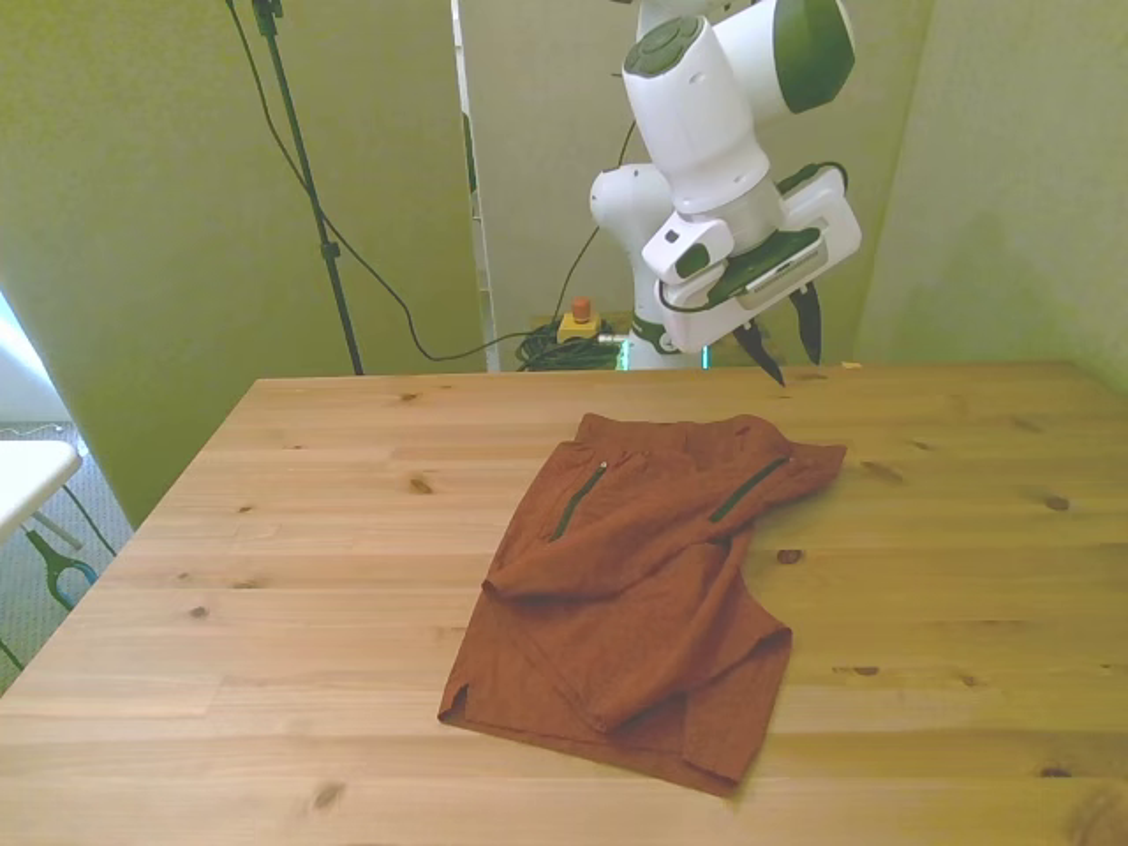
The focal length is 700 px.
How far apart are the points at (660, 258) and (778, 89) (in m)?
0.165
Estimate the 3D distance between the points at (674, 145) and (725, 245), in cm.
9.5
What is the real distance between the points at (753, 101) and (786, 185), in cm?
7.7
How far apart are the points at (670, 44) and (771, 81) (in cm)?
10.5
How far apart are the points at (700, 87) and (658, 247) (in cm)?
14.6
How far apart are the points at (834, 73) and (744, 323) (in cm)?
21.9
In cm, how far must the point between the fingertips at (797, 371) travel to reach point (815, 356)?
2.5
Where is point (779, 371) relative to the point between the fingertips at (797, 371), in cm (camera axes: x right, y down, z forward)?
-2.4, 0.1, -1.9
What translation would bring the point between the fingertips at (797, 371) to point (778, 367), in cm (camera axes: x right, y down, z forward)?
-2.7, -0.2, -2.1
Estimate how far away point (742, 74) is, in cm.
57.9
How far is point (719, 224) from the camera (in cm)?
58.3
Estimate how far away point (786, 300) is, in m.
0.683
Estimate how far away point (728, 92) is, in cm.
53.3
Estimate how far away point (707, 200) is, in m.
0.574
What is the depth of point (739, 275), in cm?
63.6
